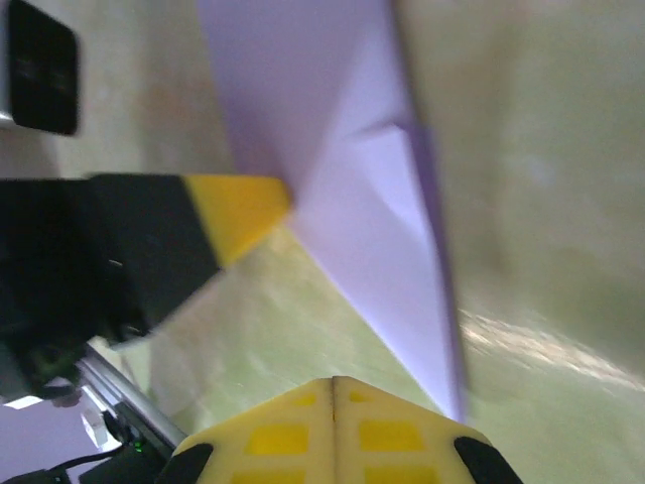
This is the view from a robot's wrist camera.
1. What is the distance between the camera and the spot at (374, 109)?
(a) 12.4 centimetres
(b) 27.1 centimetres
(a)
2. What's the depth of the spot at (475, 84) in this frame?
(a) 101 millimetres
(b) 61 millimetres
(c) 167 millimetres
(a)
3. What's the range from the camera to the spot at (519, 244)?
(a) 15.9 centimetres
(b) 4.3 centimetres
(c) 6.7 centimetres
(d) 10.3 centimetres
(d)
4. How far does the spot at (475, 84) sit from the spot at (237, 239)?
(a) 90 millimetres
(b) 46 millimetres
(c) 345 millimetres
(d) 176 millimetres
(a)
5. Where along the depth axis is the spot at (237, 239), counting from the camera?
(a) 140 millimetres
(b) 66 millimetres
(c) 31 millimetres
(a)
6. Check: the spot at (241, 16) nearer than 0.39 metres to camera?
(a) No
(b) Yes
(b)
